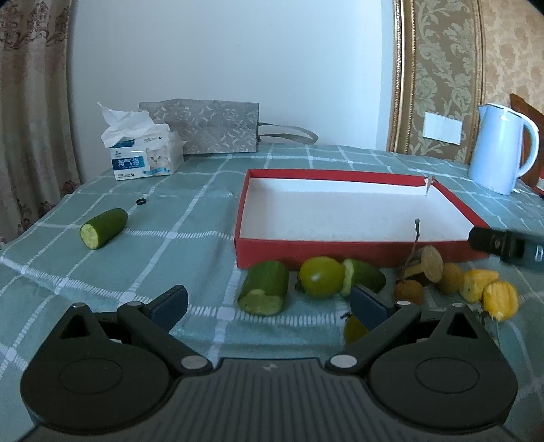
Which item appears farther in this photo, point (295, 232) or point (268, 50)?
point (268, 50)

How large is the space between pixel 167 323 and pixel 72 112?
3.850 ft

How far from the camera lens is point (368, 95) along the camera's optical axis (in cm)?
74.3

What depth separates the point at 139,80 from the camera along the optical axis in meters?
0.730

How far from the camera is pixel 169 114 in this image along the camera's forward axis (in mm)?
507

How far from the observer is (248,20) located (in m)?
0.633

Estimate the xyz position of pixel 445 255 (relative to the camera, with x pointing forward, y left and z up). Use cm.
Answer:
(22.5, -18.9, -3.1)

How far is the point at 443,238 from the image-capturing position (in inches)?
10.85

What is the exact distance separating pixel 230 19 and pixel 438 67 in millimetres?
715

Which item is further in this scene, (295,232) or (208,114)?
(208,114)

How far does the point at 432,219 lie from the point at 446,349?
0.322 m

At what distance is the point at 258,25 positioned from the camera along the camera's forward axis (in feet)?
2.107

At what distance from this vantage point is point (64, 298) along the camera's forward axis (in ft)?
0.578

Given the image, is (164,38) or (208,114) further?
(164,38)

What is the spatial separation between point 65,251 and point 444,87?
1.054 meters

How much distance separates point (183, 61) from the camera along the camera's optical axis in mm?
705

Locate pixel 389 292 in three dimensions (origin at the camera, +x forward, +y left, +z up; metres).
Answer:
(0.203, -0.106, -0.058)
